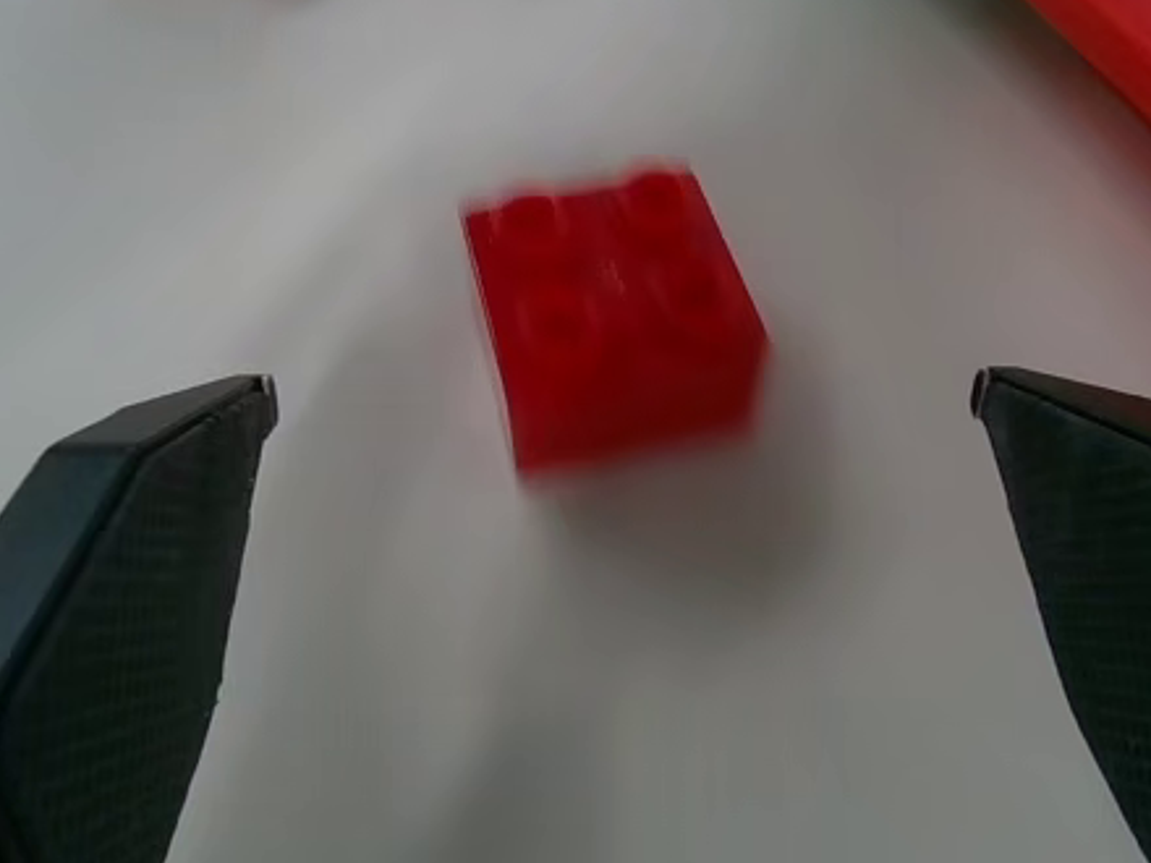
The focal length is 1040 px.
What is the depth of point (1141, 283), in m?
0.143
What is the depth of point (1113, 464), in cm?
7.9
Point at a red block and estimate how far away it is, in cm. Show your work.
Pixel: (623, 320)
Endpoints: (594, 185), (651, 449)
Apparent size = sqrt((651 - 594)^2 + (449 - 185)^2) = 270 px
Actual size ≈ 3.4 cm
Distance from the camera = focal length * actual size / apparent size = 1040 * 3.4 / 270 = 13.1 cm
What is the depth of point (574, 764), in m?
0.109
